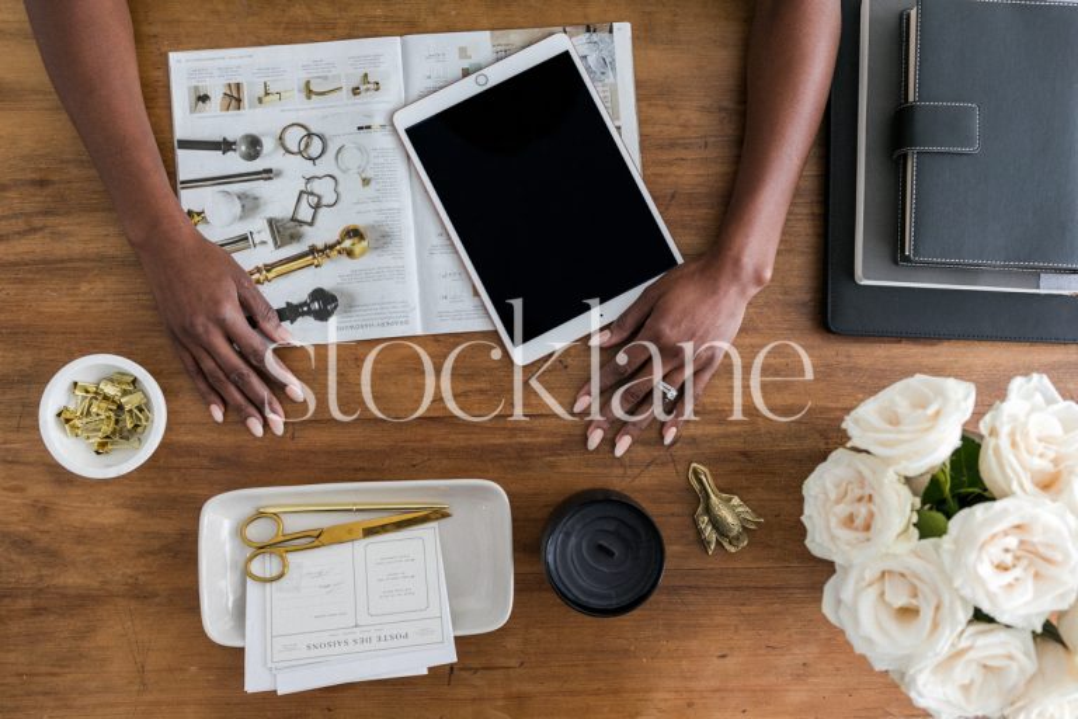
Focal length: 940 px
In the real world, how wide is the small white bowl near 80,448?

10.9 cm

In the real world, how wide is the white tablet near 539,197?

17.5 cm

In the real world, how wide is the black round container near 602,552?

10.6 cm

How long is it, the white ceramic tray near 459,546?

27.6 cm

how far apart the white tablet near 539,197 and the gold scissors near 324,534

35.5 cm

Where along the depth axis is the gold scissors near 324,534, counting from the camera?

82.4 cm

